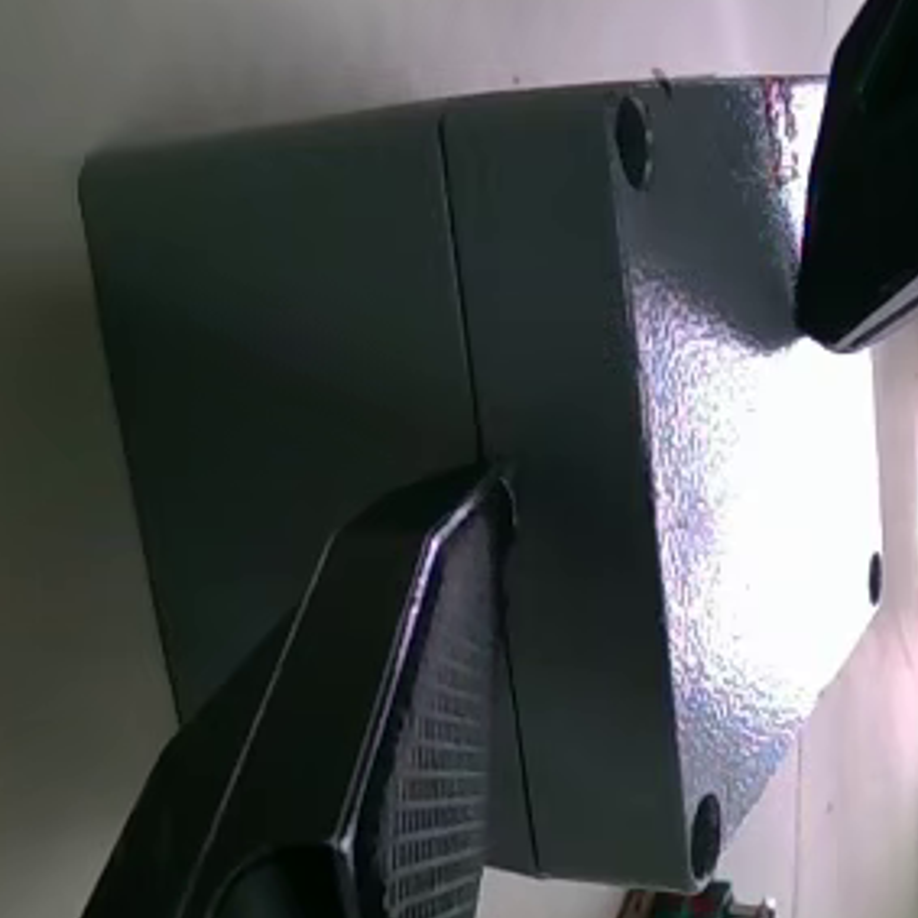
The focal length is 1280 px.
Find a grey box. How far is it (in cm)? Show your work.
Location: (533, 280)
Edge pixels: (447, 105), (569, 874)
Size in the image = √((569 − 447)² + (874 − 105)²) = 779 px
Real size ≈ 6.8 cm
Depth = focal length × real size / size in the image = 1280 × 6.8 / 779 = 11.2 cm
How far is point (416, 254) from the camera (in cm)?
10.4
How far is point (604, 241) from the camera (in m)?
0.10
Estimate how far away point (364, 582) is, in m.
0.08
